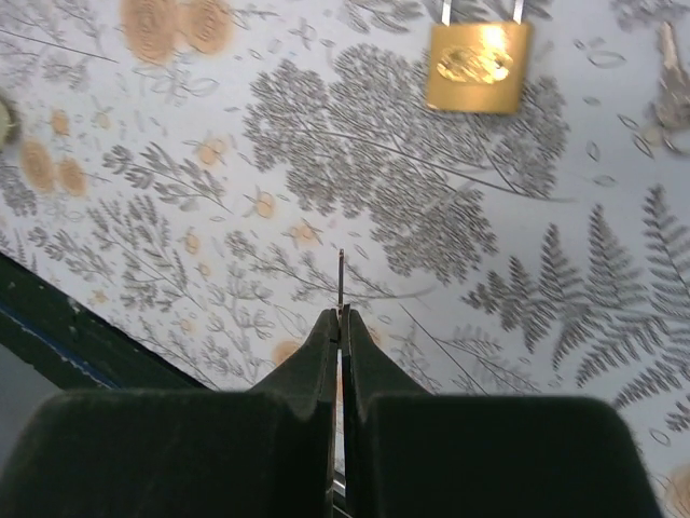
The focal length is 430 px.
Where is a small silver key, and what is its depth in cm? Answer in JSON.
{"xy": [672, 108], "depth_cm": 14.5}
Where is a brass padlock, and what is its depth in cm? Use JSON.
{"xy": [478, 59], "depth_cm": 15.8}
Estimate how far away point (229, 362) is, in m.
0.299
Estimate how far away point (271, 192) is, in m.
0.234
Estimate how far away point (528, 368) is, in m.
0.200
